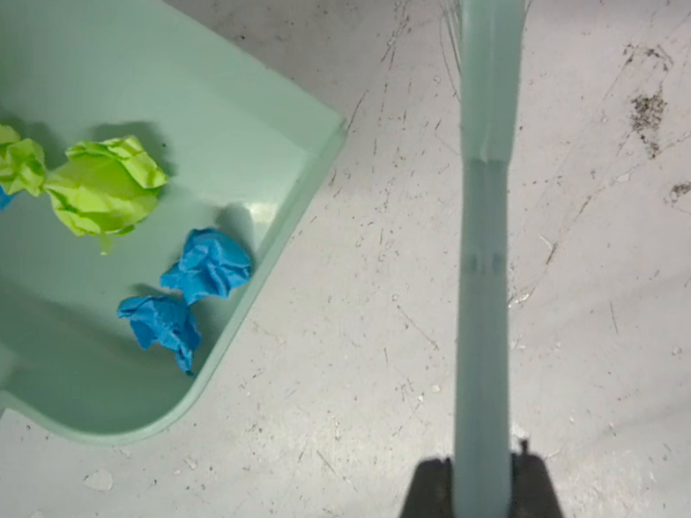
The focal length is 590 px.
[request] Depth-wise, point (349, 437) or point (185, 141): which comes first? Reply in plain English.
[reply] Point (185, 141) is closer to the camera.
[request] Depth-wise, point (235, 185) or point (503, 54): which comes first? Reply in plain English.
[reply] Point (503, 54) is closer to the camera.
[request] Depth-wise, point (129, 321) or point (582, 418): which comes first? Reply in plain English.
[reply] Point (129, 321) is closer to the camera.
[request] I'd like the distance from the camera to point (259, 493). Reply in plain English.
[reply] 347 millimetres from the camera.
